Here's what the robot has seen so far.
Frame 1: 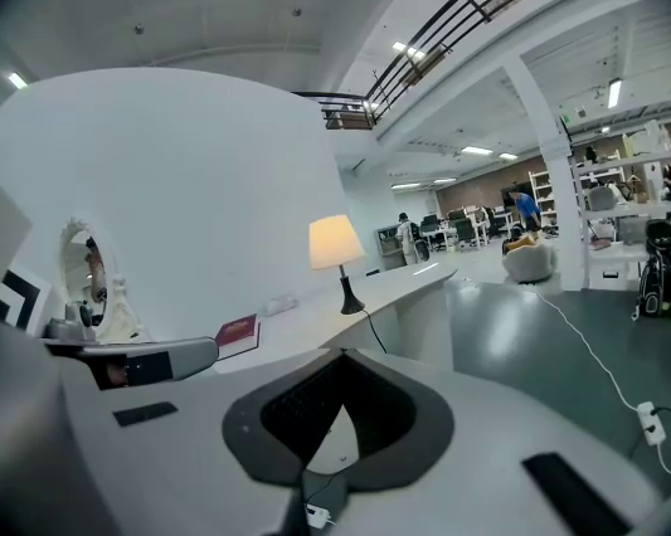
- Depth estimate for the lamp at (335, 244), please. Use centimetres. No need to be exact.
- 63 centimeters
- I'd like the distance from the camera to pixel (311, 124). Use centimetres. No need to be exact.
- 109 centimeters
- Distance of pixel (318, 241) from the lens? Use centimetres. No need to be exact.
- 65 centimeters
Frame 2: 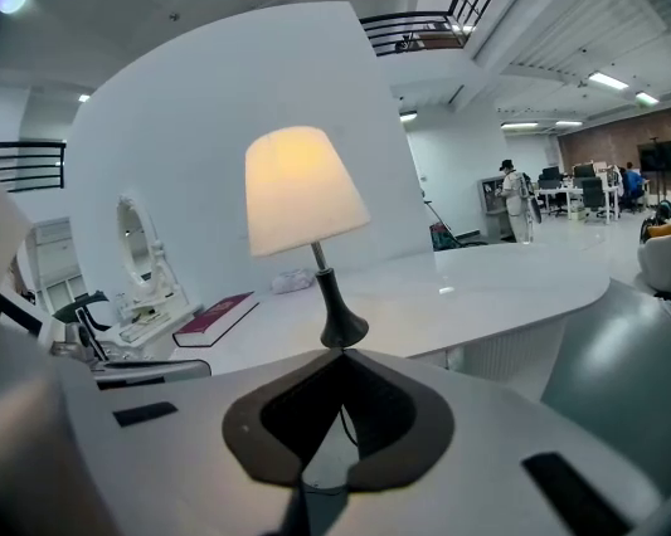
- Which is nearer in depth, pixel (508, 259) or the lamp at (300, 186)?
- The lamp at (300, 186)
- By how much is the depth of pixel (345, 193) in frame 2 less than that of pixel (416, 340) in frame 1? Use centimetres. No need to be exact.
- 68 centimeters
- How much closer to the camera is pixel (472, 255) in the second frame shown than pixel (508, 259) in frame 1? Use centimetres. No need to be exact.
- 170 centimeters
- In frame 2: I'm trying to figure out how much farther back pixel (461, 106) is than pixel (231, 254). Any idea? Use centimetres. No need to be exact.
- 151 centimeters
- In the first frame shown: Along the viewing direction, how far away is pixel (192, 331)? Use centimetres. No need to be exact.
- 87 centimeters
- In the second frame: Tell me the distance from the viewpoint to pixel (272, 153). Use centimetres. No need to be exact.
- 22 centimeters
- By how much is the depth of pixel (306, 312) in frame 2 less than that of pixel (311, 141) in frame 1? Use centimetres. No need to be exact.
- 58 centimeters
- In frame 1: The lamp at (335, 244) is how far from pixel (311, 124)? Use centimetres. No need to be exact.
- 101 centimeters
